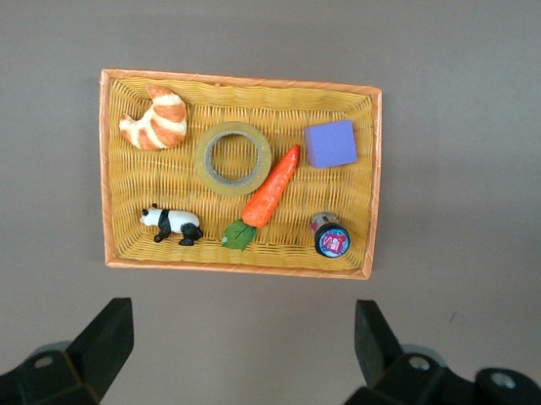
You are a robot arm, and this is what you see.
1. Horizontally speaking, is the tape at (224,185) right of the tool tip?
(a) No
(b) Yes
a
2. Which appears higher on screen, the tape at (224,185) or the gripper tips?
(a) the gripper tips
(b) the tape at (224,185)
b
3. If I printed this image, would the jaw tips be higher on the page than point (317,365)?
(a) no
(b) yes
b
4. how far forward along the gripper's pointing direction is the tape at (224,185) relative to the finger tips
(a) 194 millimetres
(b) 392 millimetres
b
